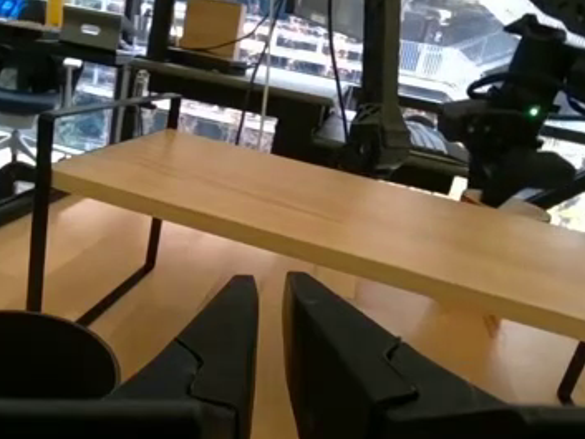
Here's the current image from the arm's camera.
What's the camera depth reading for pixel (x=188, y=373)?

64 mm

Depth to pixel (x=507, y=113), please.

613 mm

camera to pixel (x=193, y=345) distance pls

72 mm

